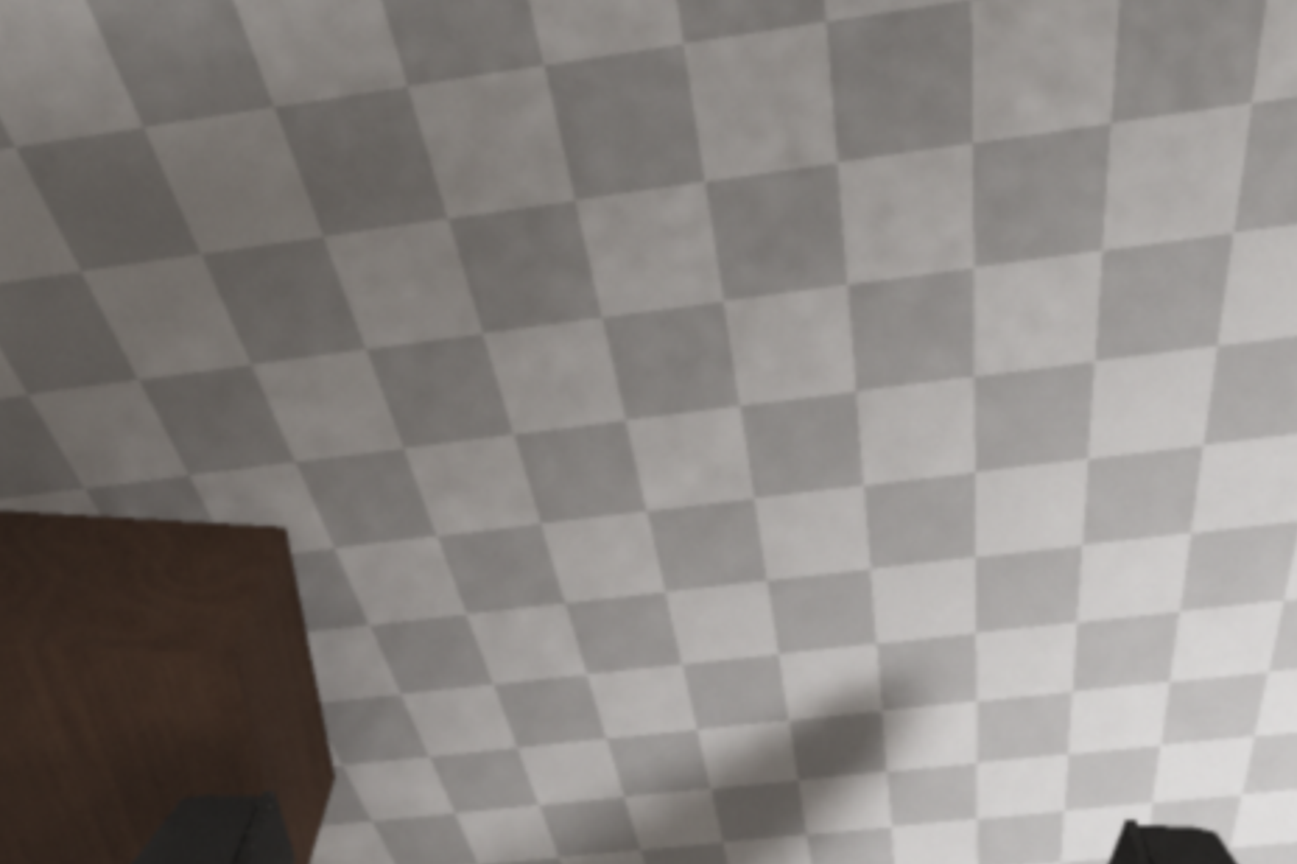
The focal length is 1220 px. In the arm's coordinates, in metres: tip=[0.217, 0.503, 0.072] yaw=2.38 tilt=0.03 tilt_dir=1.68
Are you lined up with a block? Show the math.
Block: pixel (107, 686)
Where the gripper would land: (702, 578)
Offset right in the picture ≈ -0.061 m
Offset up in the picture ≈ 0.002 m
Picture right, in the arm's axes = (cos(yaw), sin(yaw)) = (cos(2.38), sin(2.38)) = (-0.724, 0.690)
Picture up, in the arm's axes = (-sin(yaw), cos(yaw)) = (-0.690, -0.724)
Move = offset right × picture right + offset up × picture up = -0.061 × (-0.724, 0.690) + 0.002 × (-0.690, -0.724) = (0.043, -0.044) m
Goal = tip + move = (0.217, 0.503) + (0.043, -0.044) = (0.260, 0.459) m
Distance to move = √(0.043² + (-0.044)²) = 0.062 m
Lined up (within 0.02 m)? 0.062 ≥ 0.02, so no
